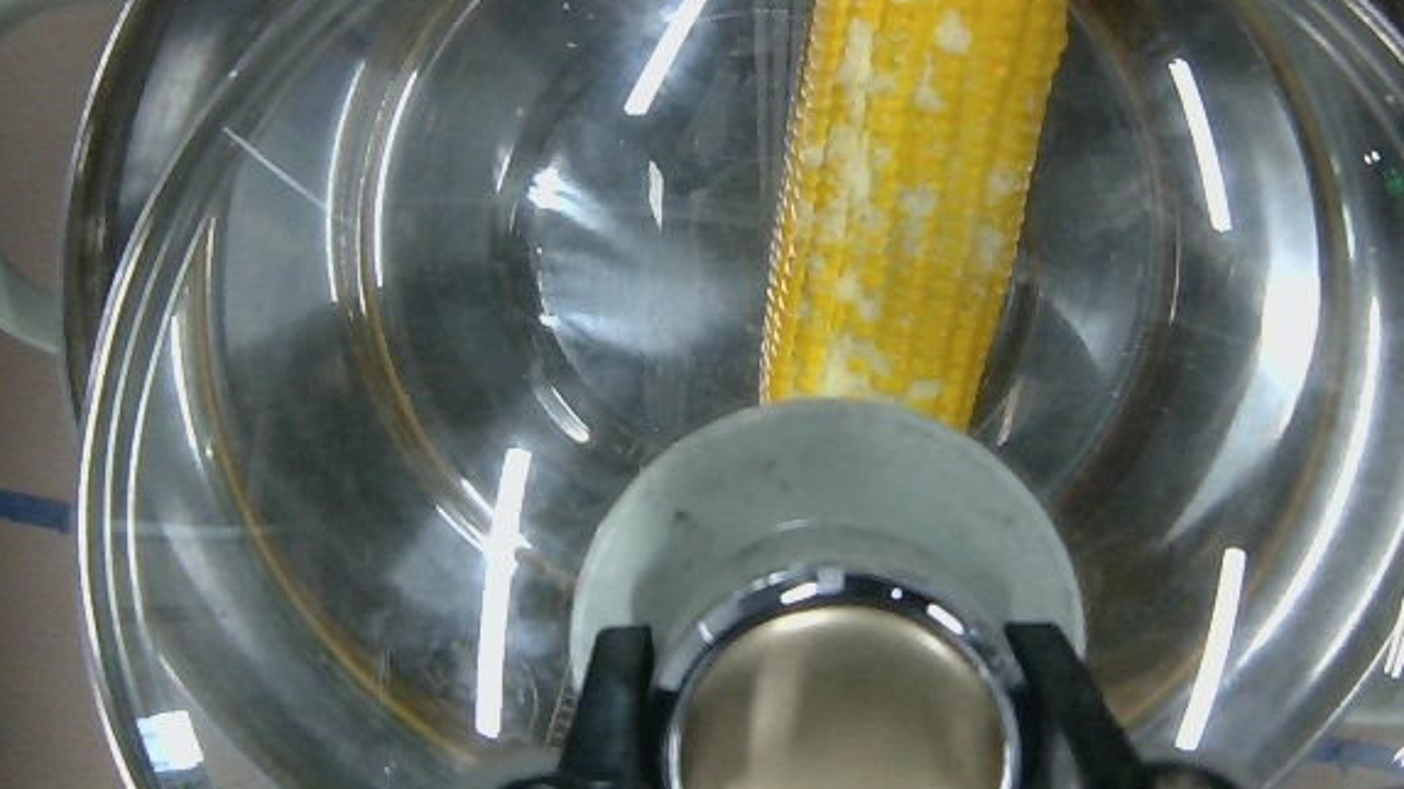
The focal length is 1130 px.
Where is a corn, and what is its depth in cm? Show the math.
Location: (942, 1)
Edges: (792, 124), (1030, 172)
Span in pixels = √((1030 − 792)² + (172 − 124)²) = 243 px
Real span ≈ 4.9 cm
Depth = focal length × real span ÷ span in pixels = 1130 × 4.9 ÷ 243 = 22.8 cm
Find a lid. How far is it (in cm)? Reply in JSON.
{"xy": [447, 270], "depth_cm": 27.2}
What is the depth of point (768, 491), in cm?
15.2
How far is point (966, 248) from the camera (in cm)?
22.6
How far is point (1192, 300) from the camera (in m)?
0.263
